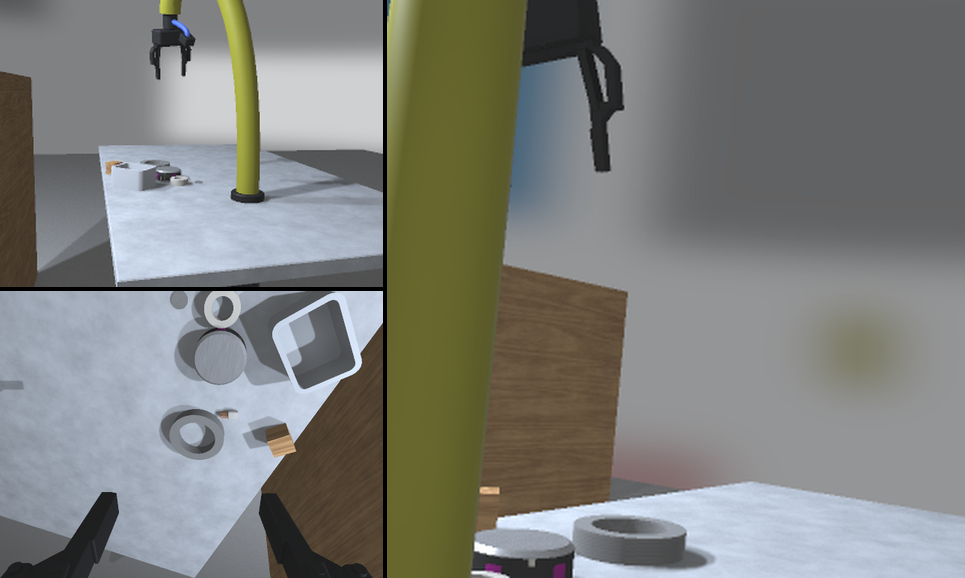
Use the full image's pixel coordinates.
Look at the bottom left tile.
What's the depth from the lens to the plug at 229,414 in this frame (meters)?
Looking through the camera, the plug at 229,414 is about 0.452 meters away.
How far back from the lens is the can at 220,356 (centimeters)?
The can at 220,356 has a depth from the camera of 37.1 centimeters.
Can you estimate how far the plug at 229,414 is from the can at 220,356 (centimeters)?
A string stretched from the can at 220,356 to the plug at 229,414 would measure 11.9 centimeters.
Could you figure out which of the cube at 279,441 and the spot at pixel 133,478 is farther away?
In this photo, of the cube at 279,441 and the spot at pixel 133,478, the more distant one is the spot at pixel 133,478.
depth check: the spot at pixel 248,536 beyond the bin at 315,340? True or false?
true
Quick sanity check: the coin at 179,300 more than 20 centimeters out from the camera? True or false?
true
